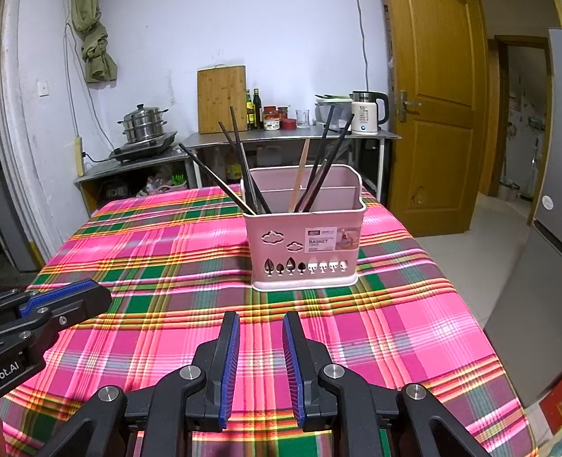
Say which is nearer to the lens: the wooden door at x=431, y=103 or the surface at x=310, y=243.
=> surface at x=310, y=243
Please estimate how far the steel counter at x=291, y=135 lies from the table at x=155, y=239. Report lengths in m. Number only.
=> 1.04
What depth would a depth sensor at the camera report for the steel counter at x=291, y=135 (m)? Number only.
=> 1.35
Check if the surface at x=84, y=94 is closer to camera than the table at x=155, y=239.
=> nope
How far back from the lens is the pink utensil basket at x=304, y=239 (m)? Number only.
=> 0.32
